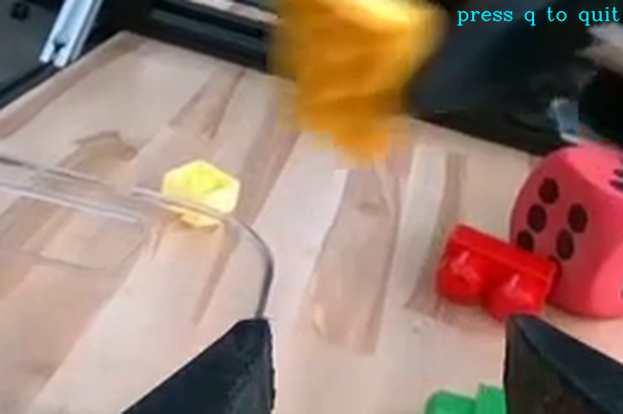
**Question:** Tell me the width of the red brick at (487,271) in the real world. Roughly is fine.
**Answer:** 41 mm

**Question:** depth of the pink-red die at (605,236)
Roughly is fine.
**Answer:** 426 mm

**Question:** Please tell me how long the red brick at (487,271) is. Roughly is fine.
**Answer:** 64 mm

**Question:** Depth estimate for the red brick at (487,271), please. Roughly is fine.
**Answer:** 439 mm

